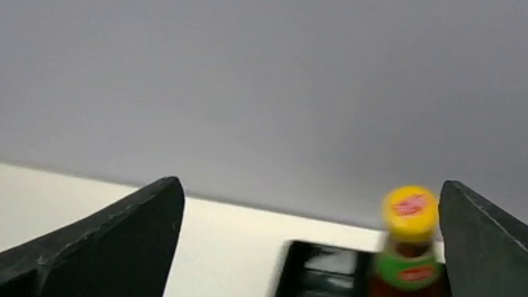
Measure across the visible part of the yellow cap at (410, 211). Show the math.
Actual size ≈ 3.2 cm
Opposite edges: (410, 186), (410, 242)
Size in pixels = 242 - 186 = 56 px
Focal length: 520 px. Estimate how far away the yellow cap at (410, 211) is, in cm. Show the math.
Distance = focal length · actual size / size in pixels = 520 · 3.2 / 56 = 29.7 cm
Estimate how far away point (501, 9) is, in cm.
30.6
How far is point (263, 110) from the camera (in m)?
0.42
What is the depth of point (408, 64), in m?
0.35
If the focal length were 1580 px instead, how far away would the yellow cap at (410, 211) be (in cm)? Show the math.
Distance = focal length · actual size / size in pixels = 1580 · 3.2 / 56 = 90.3 cm
